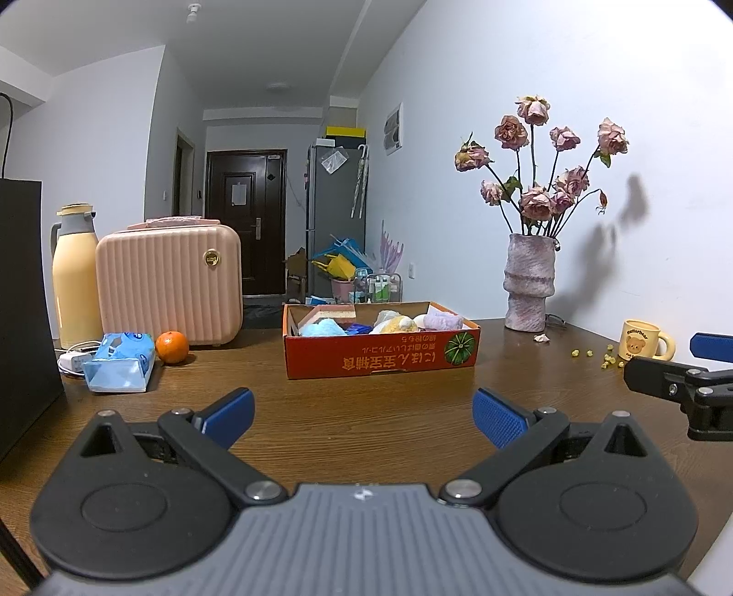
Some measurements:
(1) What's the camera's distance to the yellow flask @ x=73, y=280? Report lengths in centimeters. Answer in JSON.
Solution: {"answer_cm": 51.5}
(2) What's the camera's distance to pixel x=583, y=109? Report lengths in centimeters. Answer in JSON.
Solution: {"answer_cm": 72.1}
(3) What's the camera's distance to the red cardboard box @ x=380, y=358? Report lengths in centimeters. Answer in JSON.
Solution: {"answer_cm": 53.9}
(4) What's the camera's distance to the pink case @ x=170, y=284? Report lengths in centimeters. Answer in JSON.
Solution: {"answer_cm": 57.3}
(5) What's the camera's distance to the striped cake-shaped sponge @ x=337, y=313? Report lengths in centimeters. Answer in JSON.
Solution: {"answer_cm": 57.3}
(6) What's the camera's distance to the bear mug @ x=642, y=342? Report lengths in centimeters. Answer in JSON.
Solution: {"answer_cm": 54.5}
